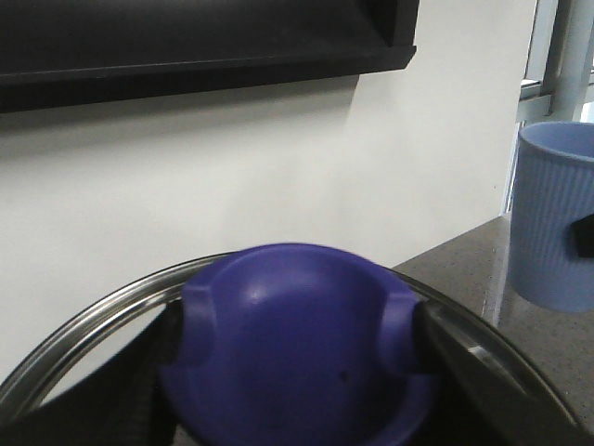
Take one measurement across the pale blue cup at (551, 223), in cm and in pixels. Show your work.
Physical size: about 12.1 cm
Edges: (551, 122), (551, 308)
Apparent size = 308 - 122 = 186 px
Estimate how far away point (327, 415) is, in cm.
10.6
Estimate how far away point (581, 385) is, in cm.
47.1
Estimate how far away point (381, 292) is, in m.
0.120
